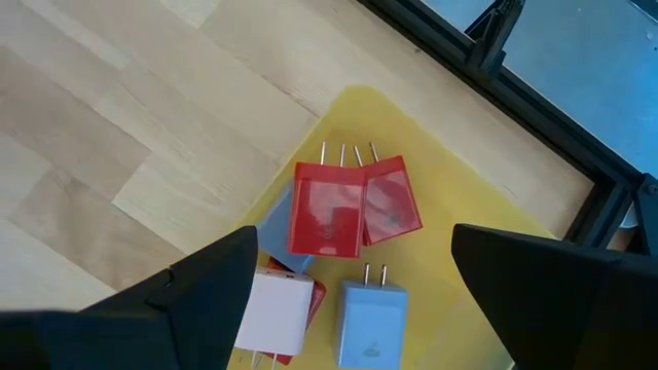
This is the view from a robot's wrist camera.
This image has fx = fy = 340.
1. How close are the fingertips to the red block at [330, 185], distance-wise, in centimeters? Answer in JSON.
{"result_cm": 9.6}
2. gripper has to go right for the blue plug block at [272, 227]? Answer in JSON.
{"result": false}
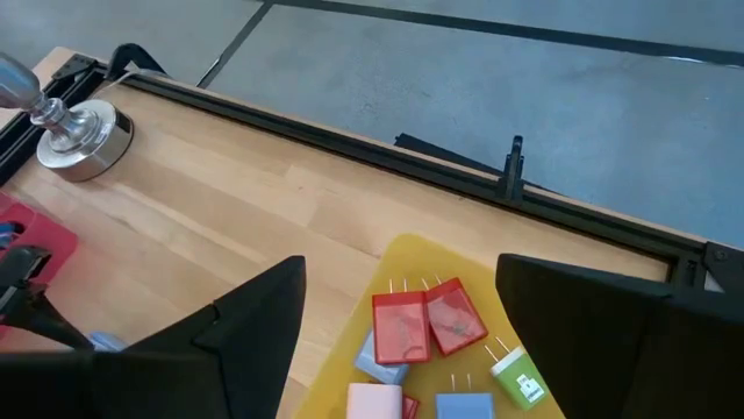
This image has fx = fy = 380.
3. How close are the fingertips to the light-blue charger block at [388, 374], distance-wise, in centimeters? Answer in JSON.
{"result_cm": 23.7}
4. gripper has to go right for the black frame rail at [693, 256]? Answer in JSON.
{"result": true}
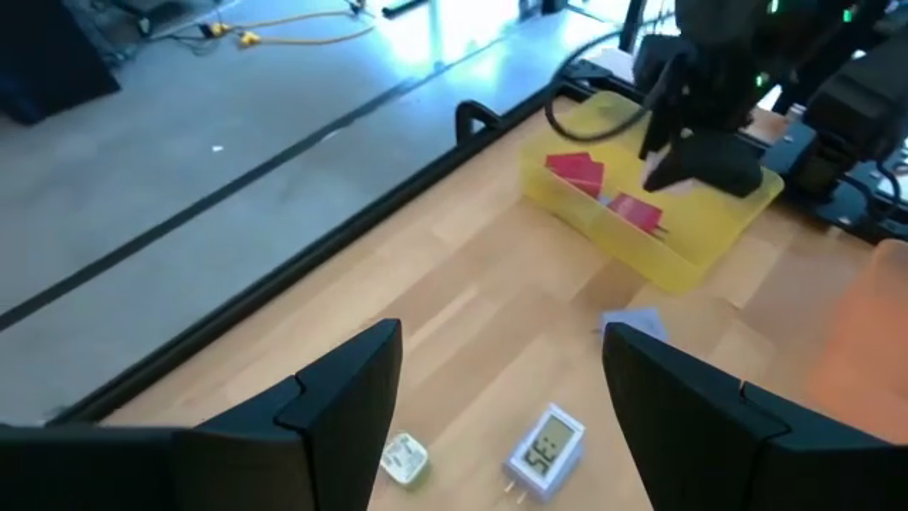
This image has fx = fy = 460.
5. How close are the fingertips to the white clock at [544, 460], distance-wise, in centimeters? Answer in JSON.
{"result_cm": 29.8}
